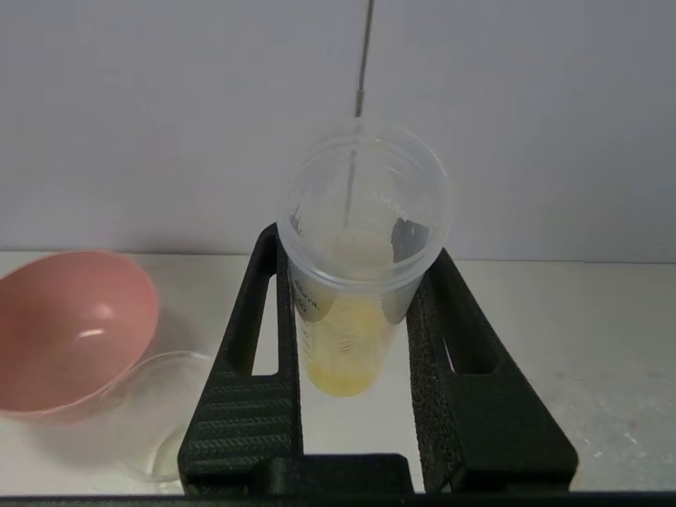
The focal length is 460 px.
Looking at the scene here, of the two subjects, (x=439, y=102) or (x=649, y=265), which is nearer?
(x=439, y=102)

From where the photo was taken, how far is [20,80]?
1.075ft

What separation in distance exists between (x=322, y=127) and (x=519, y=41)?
0.158 m

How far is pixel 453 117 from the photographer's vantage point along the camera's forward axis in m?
0.379

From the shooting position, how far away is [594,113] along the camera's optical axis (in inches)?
15.09

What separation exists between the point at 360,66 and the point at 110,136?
215 millimetres

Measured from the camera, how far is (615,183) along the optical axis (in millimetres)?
442

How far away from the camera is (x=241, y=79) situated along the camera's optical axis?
340 millimetres

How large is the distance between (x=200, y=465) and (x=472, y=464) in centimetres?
3.9

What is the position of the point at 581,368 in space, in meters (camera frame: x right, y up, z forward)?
(0.226, -0.107, 0.437)

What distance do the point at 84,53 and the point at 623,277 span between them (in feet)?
1.853

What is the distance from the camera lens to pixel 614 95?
14.64 inches

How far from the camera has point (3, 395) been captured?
323 millimetres

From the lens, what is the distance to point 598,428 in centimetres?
39.8

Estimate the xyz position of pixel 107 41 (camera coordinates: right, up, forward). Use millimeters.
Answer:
(-165, 152, 312)

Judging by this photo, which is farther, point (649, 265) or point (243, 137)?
point (649, 265)

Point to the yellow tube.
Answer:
[356,282]

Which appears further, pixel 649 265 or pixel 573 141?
pixel 649 265
